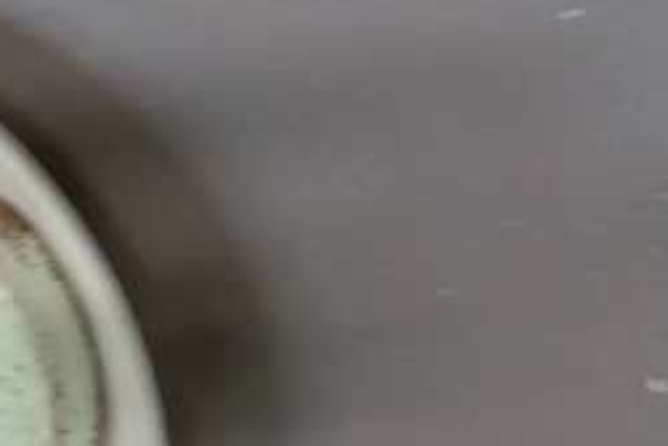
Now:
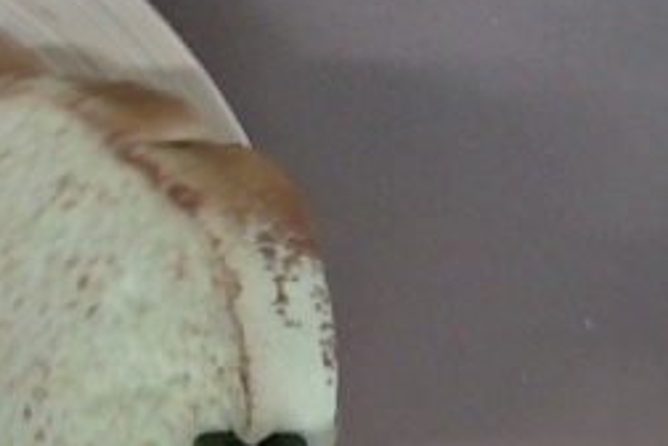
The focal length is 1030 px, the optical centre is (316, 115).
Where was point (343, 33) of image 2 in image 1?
[160, 72]
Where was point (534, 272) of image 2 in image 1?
[381, 252]
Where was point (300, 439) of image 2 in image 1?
on the gripper
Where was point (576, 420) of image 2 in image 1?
[461, 386]
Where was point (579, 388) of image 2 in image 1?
[455, 356]
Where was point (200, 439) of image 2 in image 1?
moved
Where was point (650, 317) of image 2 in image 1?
[504, 278]
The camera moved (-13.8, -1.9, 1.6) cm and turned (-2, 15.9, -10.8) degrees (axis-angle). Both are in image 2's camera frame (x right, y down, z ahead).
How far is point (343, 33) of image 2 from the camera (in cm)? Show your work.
Same point in image 1: (160, 72)
Lens distortion: small
Corrected for the turn = (160, 72) rotated by (2, -15.9, 10.8) degrees = (-137, -29)
Shift in x = -137 - 343 = -480 px
Pixels from centre = -137 - 316 = -453 px
Depth = (focal length · move right - pixels from centre · move ahead) / shift = (1030 · (-13.8) - (-453) · 1.6) / (-480) = (-14214 - (-724.8)) / (-480) = -13489.2 / (-480) = 28.1 cm
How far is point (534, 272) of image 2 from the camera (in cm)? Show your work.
Same point in image 1: (381, 252)
Lens distortion: small
Corrected for the turn = (381, 252) rotated by (2, -15.9, 10.8) degrees = (69, 201)
Shift in x = 69 - 534 = -465 px
Pixels from centre = 69 - 316 = -247 px
Depth = (focal length · move right - pixels from centre · move ahead) / shift = (1030 · (-13.8) - (-247) · 1.6) / (-465) = (-14214 - (-395.2)) / (-465) = -13818.8 / (-465) = 29.7 cm
